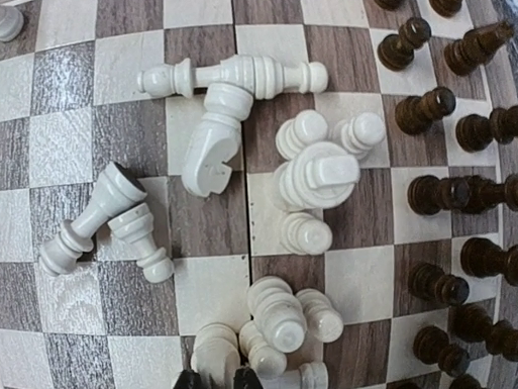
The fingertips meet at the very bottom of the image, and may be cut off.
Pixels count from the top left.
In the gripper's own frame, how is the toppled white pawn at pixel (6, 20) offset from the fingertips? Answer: 9.4 cm left, 11.1 cm up and 8.2 cm forward
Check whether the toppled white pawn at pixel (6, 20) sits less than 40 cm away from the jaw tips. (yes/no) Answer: Yes
